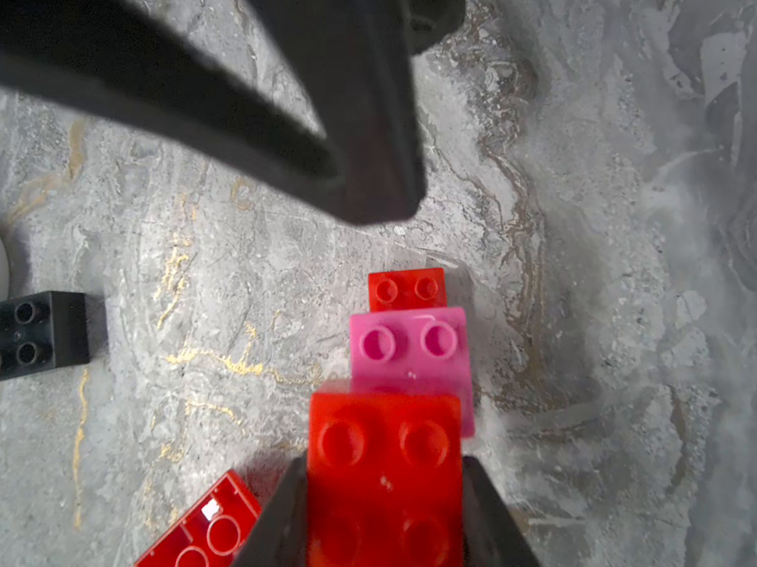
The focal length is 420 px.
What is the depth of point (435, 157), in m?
0.199
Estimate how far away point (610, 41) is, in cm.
20.2
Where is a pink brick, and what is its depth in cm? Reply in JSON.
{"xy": [408, 346], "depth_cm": 10.6}
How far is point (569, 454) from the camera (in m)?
0.177
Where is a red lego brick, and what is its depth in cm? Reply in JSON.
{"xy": [182, 566], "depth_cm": 16.0}
